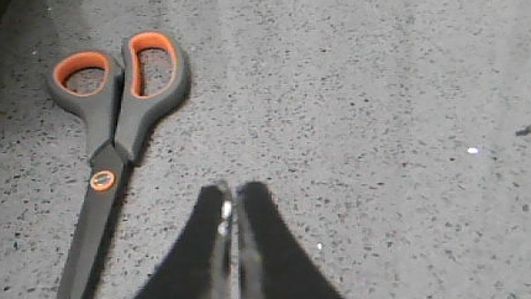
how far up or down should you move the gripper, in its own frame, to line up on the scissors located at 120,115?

Down: 59 millimeters.

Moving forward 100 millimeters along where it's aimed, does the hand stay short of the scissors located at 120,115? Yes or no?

Yes.

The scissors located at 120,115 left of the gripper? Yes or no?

Yes.

